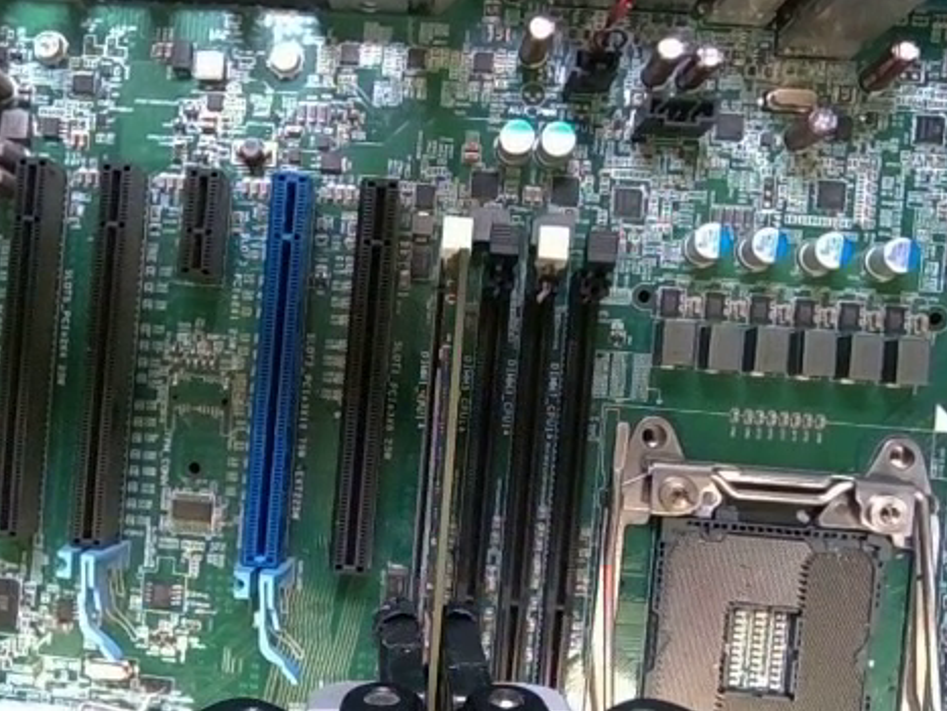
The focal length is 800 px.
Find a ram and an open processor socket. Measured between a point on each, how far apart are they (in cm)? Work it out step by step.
Ram: pixel (442, 421), depth ≈ 18.5 cm
Open processor socket: pixel (769, 628), depth ≈ 18.2 cm
Gap across the image ≈ 8.8 cm
Depth gap = 18.5 - 18.2 = 0.3 cm
Total distance = sqrt(gap across the image^2 + depth gap^2) = sqrt(8.8^2 + 0.3^2) = 8.8 cm
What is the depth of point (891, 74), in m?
0.174
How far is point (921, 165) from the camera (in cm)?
18.1
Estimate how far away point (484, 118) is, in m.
0.188
